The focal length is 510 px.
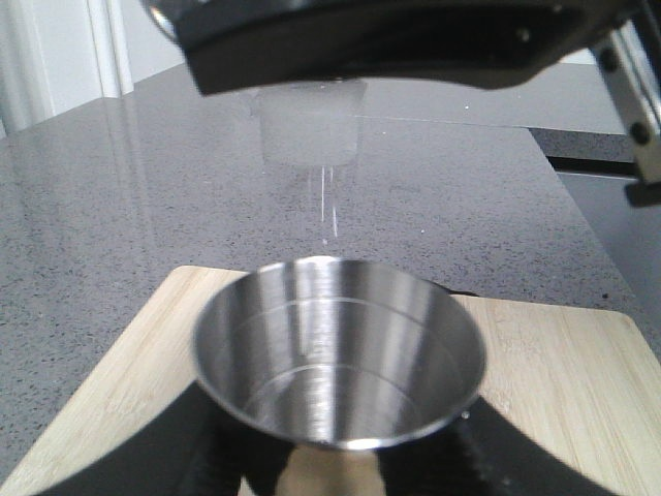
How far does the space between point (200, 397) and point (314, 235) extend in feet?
1.075

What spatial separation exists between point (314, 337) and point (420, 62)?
6.7 centimetres

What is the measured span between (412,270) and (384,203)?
114mm

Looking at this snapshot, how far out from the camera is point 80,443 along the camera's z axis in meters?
0.204

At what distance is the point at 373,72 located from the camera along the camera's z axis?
4.06 inches

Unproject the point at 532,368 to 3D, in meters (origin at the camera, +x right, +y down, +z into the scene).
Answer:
(0.101, 0.071, 0.257)

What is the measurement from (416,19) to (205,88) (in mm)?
42

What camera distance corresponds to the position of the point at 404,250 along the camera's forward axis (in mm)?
396

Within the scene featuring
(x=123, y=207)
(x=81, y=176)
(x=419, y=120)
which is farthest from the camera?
(x=419, y=120)

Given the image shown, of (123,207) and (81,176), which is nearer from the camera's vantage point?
(123,207)

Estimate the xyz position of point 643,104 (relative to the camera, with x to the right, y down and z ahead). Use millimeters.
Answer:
(56, -22, 92)

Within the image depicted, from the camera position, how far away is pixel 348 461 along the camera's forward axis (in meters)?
0.069

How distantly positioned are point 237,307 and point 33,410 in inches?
7.39

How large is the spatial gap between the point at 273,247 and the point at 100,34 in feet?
1.795

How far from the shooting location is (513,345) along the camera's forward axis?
0.272 meters

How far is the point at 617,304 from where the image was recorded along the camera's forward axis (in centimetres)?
34.2

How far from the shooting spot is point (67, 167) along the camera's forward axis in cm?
50.7

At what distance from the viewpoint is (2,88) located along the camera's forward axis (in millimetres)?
611

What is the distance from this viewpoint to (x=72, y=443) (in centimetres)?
20.4

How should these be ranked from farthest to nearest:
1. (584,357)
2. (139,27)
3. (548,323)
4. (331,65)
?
(139,27) → (548,323) → (584,357) → (331,65)

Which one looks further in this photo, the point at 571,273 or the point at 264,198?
the point at 264,198

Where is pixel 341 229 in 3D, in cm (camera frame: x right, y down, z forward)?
(0.8, 0.2, 42.0)

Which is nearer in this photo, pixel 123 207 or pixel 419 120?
pixel 123 207
